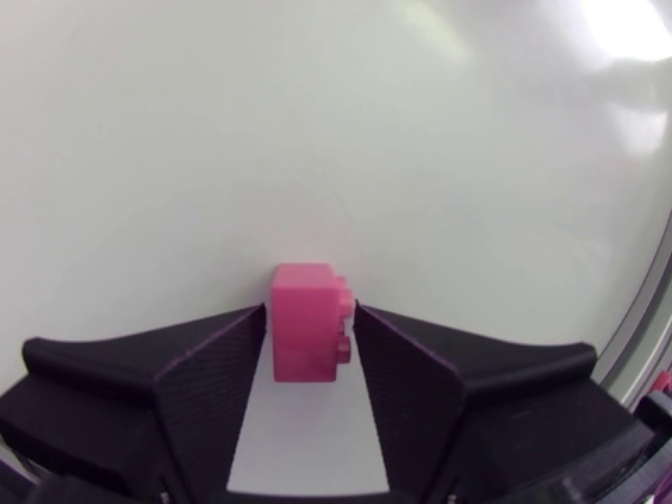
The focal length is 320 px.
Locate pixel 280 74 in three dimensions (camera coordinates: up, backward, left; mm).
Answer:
(67, -105, 20)

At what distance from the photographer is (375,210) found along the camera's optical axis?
11.8cm

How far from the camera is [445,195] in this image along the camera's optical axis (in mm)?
120

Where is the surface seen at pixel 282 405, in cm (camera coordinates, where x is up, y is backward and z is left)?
(-6.8, -12.8, 2.3)

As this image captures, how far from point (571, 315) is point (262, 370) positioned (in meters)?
0.163

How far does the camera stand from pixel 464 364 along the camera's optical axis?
0.172 feet

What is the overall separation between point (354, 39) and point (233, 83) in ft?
0.169

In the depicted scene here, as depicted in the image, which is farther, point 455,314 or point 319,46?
point 455,314

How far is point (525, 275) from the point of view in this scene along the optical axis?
130 millimetres

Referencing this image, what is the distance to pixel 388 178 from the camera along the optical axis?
116 mm

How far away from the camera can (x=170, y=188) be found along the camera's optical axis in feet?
0.354

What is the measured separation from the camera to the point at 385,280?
123mm

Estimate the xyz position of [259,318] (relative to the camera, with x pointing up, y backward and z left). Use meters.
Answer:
(-0.023, -0.105, 0.026)

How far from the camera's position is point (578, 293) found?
13.7 centimetres

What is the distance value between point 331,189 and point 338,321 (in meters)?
0.049

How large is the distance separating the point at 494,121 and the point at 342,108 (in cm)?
6.8

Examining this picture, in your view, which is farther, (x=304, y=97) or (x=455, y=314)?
(x=455, y=314)

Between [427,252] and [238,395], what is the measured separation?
8.6 centimetres

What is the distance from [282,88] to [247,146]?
2.6cm

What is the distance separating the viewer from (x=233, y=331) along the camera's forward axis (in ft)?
0.258
